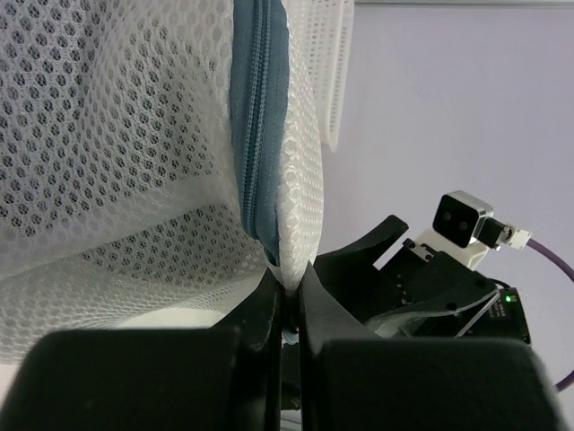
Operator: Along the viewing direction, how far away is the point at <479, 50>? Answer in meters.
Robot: 0.758
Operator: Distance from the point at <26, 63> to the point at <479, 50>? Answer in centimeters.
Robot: 85.9
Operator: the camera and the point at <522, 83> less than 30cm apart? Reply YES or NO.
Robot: NO
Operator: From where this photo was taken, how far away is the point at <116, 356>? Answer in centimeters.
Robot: 3.3
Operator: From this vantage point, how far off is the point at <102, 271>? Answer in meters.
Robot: 0.157
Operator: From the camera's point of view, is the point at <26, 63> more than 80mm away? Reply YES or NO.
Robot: YES
